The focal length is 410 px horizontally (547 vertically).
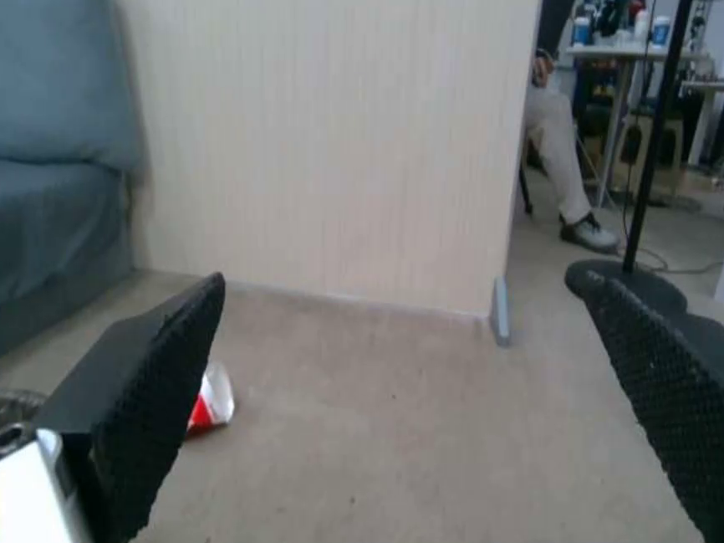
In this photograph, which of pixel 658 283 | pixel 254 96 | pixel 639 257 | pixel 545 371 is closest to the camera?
pixel 545 371

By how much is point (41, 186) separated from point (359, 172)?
0.82m

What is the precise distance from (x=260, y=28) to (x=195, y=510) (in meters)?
0.95

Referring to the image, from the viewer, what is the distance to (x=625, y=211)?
2587mm

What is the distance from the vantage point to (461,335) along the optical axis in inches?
46.49

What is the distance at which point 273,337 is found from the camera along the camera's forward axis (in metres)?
1.13

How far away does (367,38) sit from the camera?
1.12 meters

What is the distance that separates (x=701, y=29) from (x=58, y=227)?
6111mm

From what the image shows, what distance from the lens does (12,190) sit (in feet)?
3.15

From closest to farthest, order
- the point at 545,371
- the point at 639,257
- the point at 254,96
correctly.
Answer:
the point at 545,371
the point at 254,96
the point at 639,257

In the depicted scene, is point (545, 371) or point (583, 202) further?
point (583, 202)

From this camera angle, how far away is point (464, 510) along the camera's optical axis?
2.282 feet

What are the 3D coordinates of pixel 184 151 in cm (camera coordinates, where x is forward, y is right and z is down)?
(129.1, -55.9, -28.2)

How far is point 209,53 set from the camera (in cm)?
119.6

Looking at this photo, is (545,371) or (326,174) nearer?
(545,371)

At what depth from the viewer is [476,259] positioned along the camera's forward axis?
1249mm

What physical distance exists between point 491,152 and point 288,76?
23.83 inches

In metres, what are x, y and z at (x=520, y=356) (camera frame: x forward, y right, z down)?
(1.113, 0.437, 0.177)

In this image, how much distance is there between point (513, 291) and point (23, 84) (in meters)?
1.56

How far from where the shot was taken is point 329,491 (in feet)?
2.34

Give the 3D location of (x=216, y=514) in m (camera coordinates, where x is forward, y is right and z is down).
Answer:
(0.655, -0.236, 0.296)

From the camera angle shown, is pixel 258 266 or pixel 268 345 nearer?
pixel 268 345

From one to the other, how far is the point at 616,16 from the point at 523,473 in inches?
106.69
